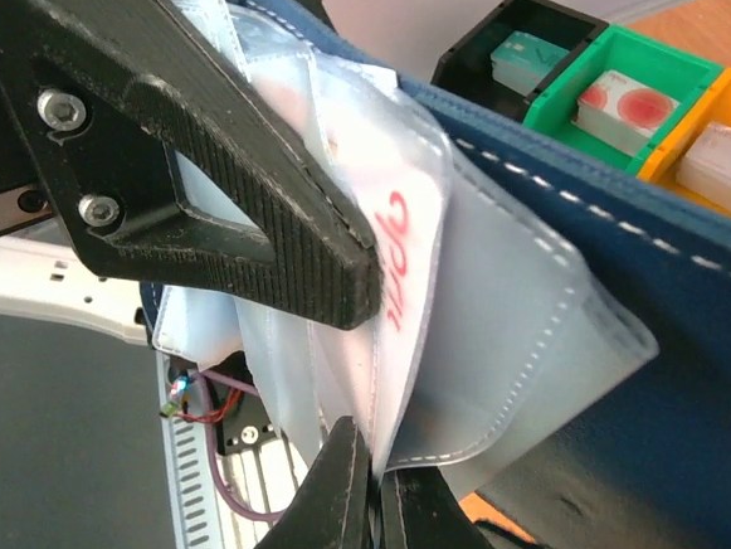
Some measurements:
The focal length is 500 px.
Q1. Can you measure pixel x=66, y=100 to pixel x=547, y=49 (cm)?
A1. 60.7

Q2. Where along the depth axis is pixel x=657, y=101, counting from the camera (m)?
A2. 0.502

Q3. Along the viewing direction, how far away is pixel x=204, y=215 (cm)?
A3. 10.1

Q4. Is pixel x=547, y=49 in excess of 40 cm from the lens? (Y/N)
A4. Y

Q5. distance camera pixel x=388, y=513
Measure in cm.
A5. 6.6

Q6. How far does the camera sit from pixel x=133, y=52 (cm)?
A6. 7.0

